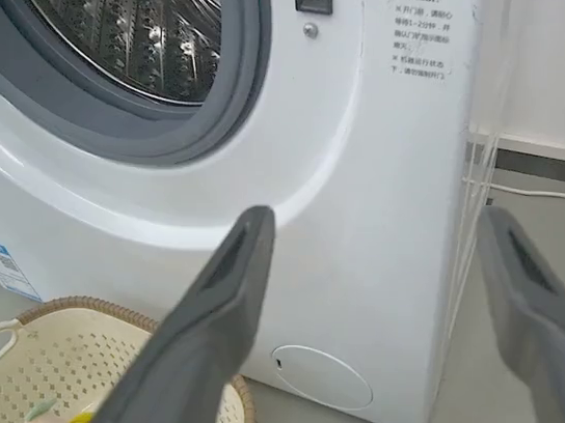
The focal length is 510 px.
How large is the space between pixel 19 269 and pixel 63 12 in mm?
313

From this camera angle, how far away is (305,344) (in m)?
0.50

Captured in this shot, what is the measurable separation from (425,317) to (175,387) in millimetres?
364

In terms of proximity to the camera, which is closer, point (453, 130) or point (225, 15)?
point (453, 130)

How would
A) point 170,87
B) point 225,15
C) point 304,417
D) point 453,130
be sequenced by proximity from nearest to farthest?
point 453,130 → point 225,15 → point 170,87 → point 304,417

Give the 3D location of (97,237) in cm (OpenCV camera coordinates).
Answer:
(-18.3, 2.7, 54.5)

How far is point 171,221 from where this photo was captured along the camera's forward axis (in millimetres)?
501

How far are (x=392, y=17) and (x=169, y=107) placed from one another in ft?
0.92

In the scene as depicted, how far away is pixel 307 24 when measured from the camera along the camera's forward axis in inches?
12.72

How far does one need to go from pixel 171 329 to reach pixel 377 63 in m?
0.25

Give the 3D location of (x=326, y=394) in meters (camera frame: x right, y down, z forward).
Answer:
(0.048, 0.200, 0.548)

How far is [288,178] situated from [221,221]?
92 mm

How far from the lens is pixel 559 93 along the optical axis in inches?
28.22

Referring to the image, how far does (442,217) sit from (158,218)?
0.28 meters

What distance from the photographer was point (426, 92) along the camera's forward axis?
0.29 m

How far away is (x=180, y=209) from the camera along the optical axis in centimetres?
48.7

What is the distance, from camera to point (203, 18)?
469mm

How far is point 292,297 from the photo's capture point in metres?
0.47

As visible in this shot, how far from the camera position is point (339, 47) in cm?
32.1

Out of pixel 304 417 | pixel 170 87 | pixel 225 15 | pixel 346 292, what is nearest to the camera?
pixel 225 15

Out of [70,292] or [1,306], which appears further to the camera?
[1,306]

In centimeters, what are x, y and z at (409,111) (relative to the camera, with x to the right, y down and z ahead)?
(7.7, -6.2, 30.5)

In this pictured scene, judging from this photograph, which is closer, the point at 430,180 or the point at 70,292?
the point at 430,180
